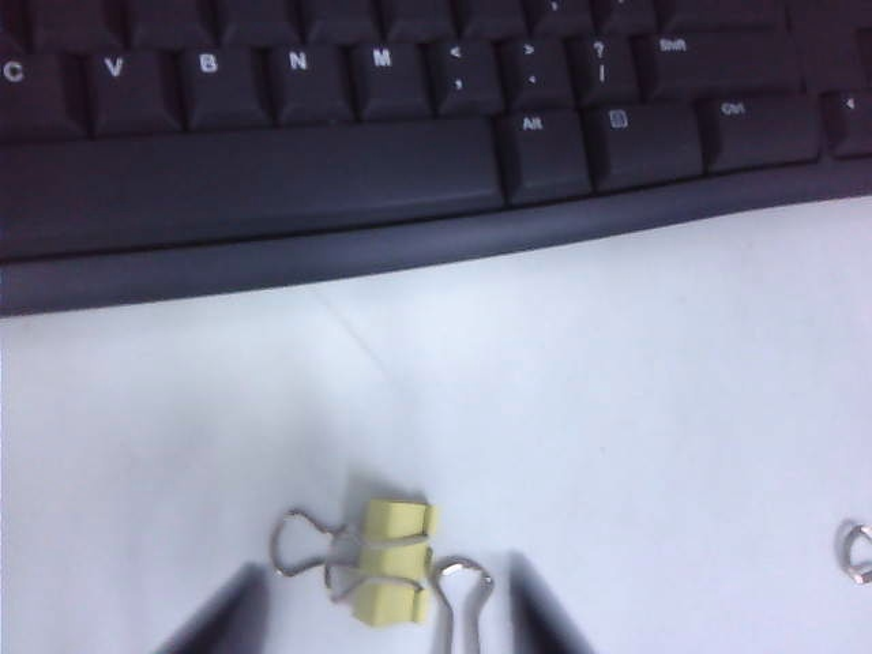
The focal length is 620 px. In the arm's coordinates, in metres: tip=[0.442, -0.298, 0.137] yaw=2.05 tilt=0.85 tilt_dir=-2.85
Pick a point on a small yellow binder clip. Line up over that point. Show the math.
Small yellow binder clip: at (393, 560)
Spot straight below the gripper: (359, 561)
Offset right in the image ≈ 0.008 m
Offset up in the image ≈ 0.000 m
Image right, in the arm's axes = (cos(yaw), sin(yaw)) = (cos(2.05), sin(2.05)) = (-0.461, 0.887)
Image up, in the arm's axes = (-sin(yaw), cos(yaw)) = (-0.887, -0.461)
Move = offset right · image right + offset up · image up = 0.008 · (-0.461, 0.887) + 0.000 · (-0.887, -0.461) = (-0.004, 0.007) m
Goal = tip + move = (0.442, -0.298) + (-0.004, 0.007) = (0.438, -0.291) m
Distance to move = √((-0.004)² + 0.007²) = 0.008 m
Lined up already (within 0.02 m)? 0.008 < 0.02, so yes
